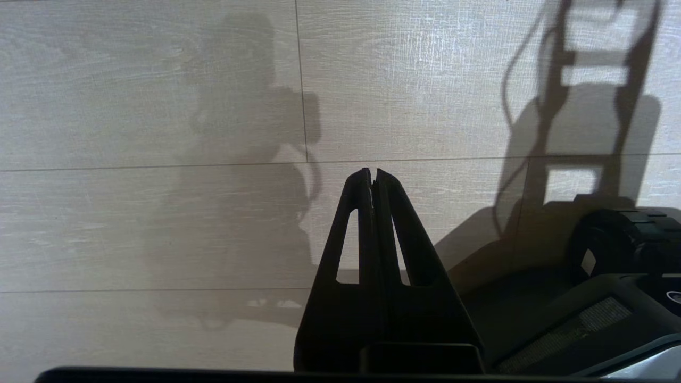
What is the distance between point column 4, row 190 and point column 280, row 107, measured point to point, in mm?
~407 millimetres
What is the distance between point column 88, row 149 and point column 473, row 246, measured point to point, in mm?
~534 millimetres
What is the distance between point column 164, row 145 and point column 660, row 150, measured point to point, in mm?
~625 millimetres
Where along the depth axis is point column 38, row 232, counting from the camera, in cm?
~49.7 centimetres
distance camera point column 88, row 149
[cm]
~44.7 centimetres
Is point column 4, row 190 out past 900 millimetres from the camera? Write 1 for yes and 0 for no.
0
